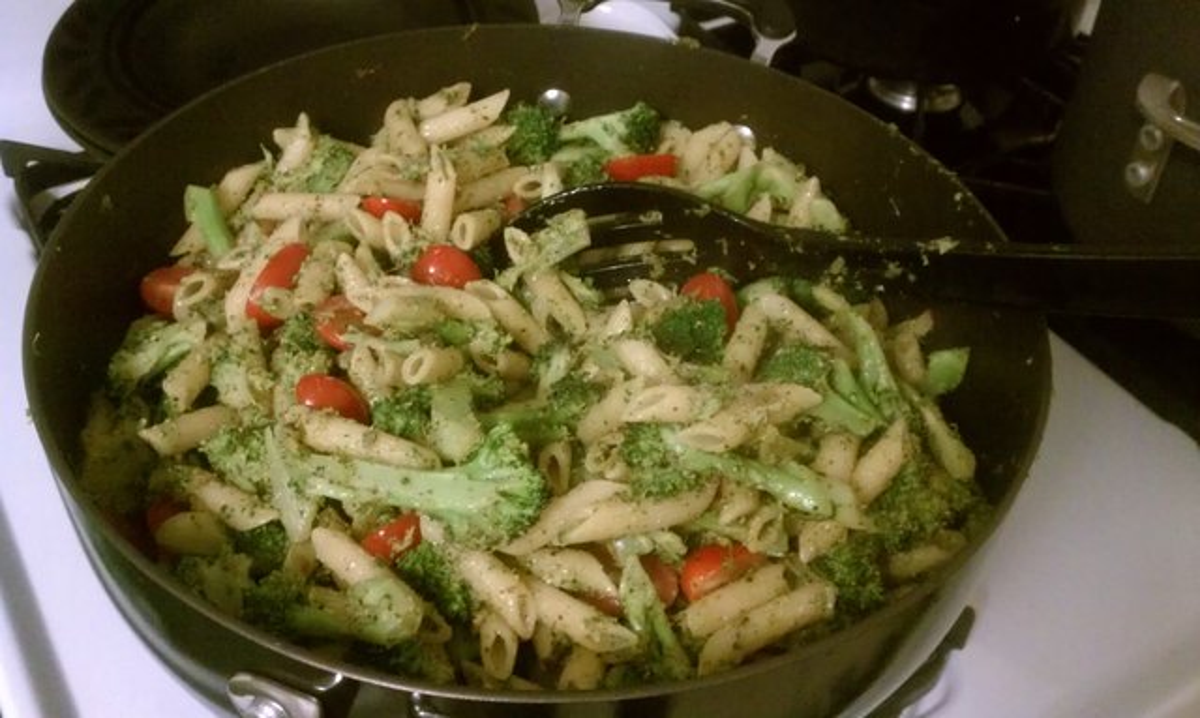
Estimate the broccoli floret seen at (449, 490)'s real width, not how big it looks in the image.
32 mm
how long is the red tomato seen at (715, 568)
24 mm
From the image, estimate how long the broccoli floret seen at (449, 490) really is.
66 mm
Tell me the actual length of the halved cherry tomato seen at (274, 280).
27 mm
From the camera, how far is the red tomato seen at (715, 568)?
511 mm
